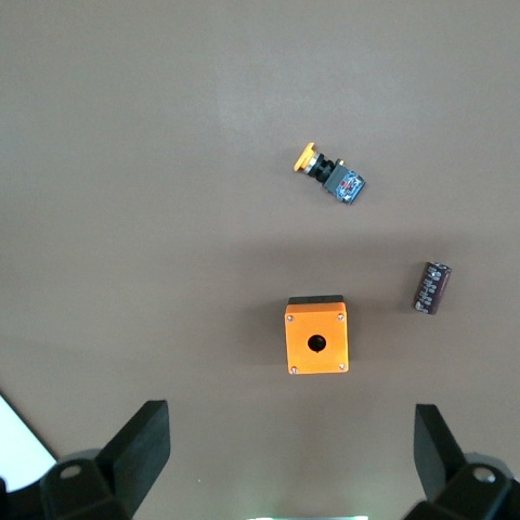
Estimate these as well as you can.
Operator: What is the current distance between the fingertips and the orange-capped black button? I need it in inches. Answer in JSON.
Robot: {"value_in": 14.2}
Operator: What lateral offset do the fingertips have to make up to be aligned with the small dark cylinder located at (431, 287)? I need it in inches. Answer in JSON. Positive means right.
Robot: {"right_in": 5.8}
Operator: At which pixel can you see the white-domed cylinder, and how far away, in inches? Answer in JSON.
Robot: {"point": null, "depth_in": null}
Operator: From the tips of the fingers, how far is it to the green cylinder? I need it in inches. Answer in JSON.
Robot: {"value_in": null}
